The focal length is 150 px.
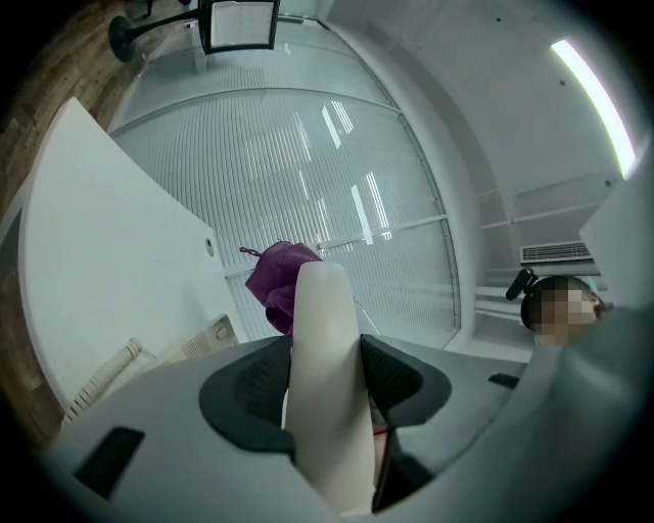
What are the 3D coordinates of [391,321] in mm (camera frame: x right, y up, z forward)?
(398, -373, 866)

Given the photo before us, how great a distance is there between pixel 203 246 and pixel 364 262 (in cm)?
71.1

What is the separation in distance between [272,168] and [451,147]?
2183 mm

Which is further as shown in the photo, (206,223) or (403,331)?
(403,331)

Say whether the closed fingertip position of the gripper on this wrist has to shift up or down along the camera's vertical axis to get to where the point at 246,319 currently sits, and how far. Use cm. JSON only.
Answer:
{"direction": "down", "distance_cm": 19.9}

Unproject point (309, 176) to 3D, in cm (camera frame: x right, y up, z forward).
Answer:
(-8.7, 42.2, 72.0)

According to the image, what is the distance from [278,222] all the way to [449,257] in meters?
1.383

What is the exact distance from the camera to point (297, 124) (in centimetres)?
71.6

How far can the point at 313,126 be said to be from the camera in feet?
2.457

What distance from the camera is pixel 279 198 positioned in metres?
0.663

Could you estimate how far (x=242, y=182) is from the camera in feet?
1.990

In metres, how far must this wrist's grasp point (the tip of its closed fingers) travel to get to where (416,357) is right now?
0.061

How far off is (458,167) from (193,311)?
8.111 feet

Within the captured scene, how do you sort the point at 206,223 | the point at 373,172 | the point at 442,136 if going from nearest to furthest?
the point at 206,223
the point at 373,172
the point at 442,136

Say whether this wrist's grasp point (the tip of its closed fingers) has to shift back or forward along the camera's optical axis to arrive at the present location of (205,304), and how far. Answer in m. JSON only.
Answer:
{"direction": "forward", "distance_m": 0.216}

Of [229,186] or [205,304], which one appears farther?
[229,186]

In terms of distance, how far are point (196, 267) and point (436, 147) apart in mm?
2114

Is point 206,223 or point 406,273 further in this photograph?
point 406,273

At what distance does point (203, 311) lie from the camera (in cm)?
30.3

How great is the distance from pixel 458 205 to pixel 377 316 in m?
1.383

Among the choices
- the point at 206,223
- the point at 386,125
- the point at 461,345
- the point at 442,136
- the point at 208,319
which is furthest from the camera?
the point at 442,136

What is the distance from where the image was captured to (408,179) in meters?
1.006

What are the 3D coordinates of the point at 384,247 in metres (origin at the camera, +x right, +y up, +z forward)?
(0.339, 0.072, 0.867)

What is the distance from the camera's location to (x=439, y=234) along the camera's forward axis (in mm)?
1110

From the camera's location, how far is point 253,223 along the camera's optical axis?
61.8 centimetres

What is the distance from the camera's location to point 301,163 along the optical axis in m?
0.711

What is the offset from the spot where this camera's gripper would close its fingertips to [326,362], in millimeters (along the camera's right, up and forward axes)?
(-8, -5, -30)
